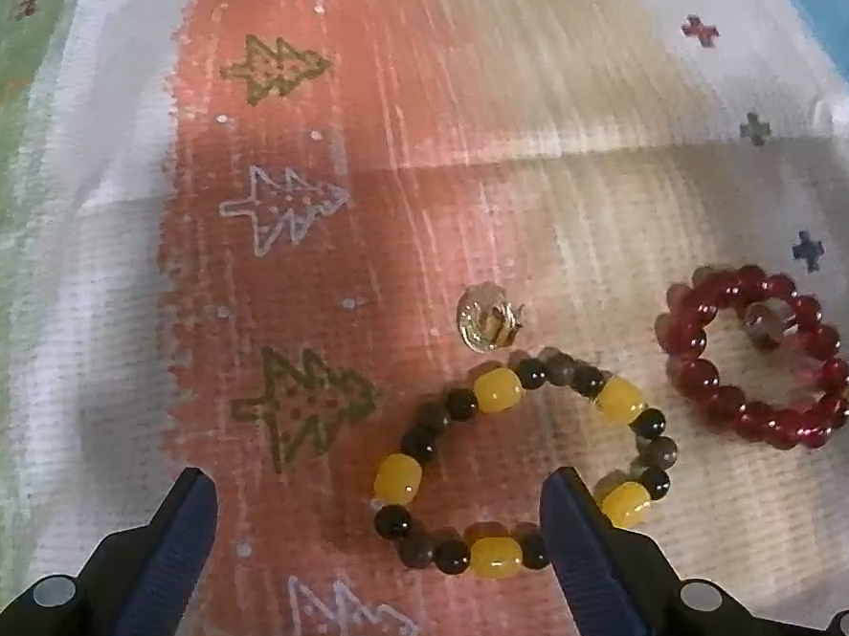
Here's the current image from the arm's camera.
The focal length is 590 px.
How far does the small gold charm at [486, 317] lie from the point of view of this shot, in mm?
177 millimetres

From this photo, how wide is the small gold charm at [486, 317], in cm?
2.1 centimetres

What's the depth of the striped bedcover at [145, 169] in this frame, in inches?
7.8 inches

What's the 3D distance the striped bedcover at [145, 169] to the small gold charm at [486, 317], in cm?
13.2 centimetres

